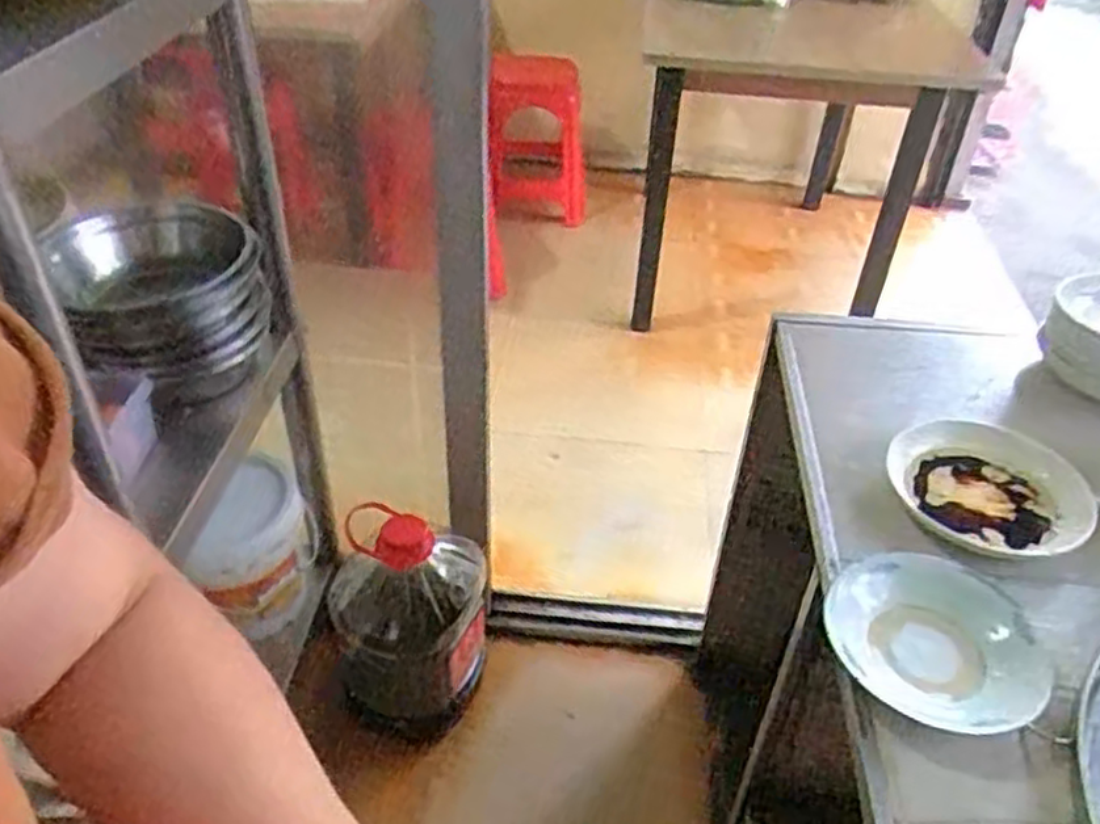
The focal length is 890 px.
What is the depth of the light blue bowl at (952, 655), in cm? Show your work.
Opposite edges: (832, 579), (1046, 707)
Actual size: about 18.8 cm
Size in pixels = sqrt((1046 - 832)^2 + (707 - 579)^2) = 249 px
Depth = focal length * actual size / size in pixels = 890 * 18.8 / 249 = 67.2 cm
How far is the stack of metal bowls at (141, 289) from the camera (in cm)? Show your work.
Opposite edges: (54, 291), (269, 291)
Actual size: about 24.9 cm
Size in pixels = 269 - 54 = 215 px
Depth = focal length * actual size / size in pixels = 890 * 24.9 / 215 = 103.1 cm
